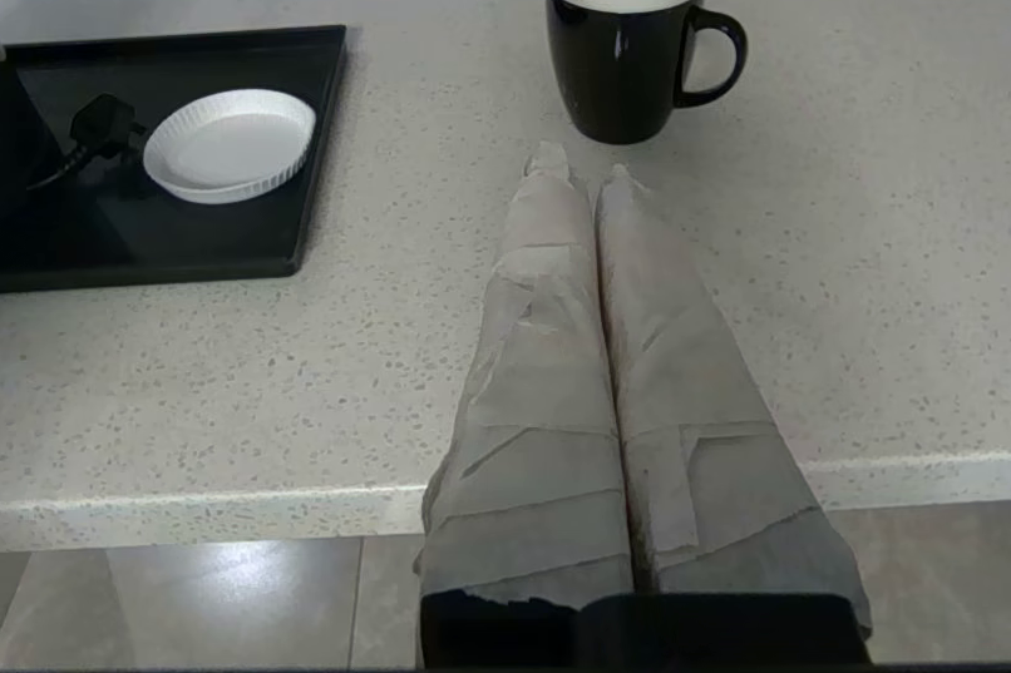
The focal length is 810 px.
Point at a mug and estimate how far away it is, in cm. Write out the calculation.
Position in the image: (627, 38)
Edge pixels: (551, 62), (715, 11)
Apparent size = √((715 − 551)² + (62 − 11)²) = 172 px
Real size ≈ 9.5 cm
Distance = focal length × real size ÷ apparent size = 810 × 9.5 ÷ 172 = 44.7 cm
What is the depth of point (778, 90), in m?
0.516
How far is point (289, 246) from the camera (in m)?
0.416
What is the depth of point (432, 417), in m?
0.353
